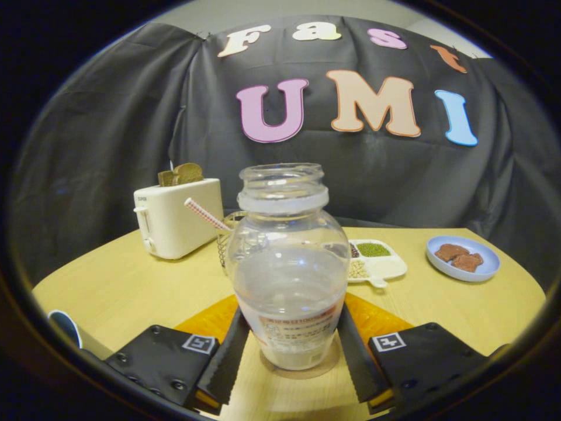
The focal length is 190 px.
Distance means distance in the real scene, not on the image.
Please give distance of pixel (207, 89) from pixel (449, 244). About 47.3 inches.
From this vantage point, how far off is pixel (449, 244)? About 11.9 inches.
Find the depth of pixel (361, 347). About 2.4 inches.
